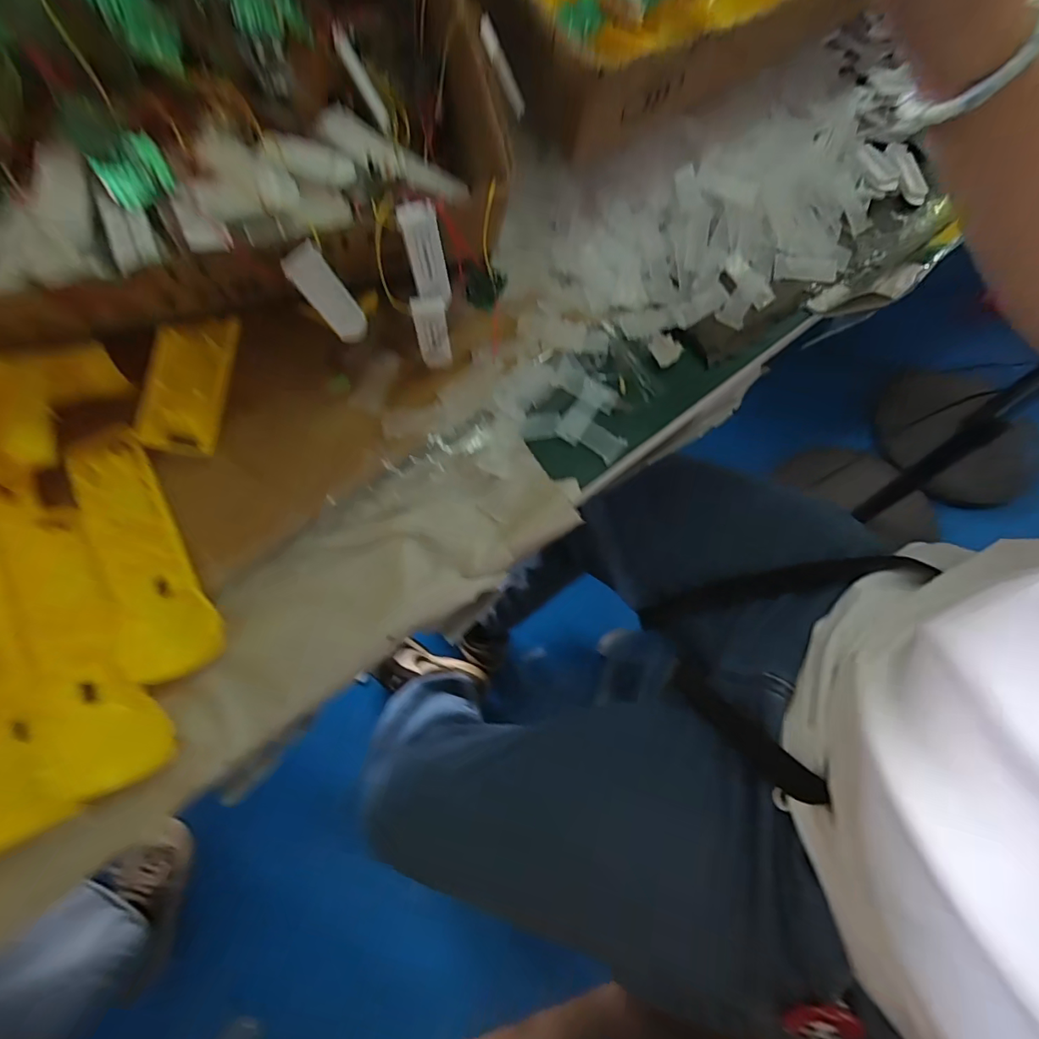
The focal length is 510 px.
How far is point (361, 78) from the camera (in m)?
0.308
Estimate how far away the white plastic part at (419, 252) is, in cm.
29.7
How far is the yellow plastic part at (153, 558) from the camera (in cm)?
31.3
